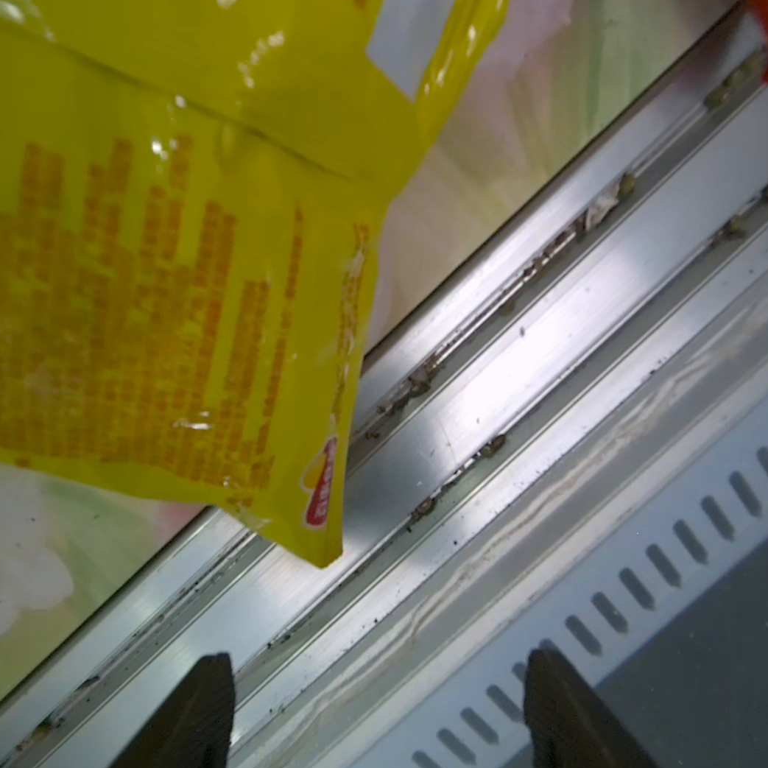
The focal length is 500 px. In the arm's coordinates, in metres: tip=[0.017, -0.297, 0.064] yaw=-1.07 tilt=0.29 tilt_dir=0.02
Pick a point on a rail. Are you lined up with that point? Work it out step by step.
Rail: pixel (484, 398)
Spot straight below the gripper: (353, 535)
Error right in the image ≈ 0.039 m
Error up in the image ≈ 0.039 m
Image right, in the arm's axes = (cos(yaw), sin(yaw)) = (cos(-1.07), sin(-1.07)) = (0.480, -0.877)
Image up, in the arm's axes = (-sin(yaw), cos(yaw)) = (0.877, 0.480)
Move = error right × image right + error up × image up = 0.039 × (0.480, -0.877) + 0.039 × (0.877, 0.480) = (0.053, -0.015) m
Target = tip + move = (0.017, -0.297) + (0.053, -0.015) = (0.070, -0.312) m
Distance to move = √(0.053² + (-0.015)²) = 0.055 m
Lined up (within 0.02 m)? 0.055 ≥ 0.02, so no
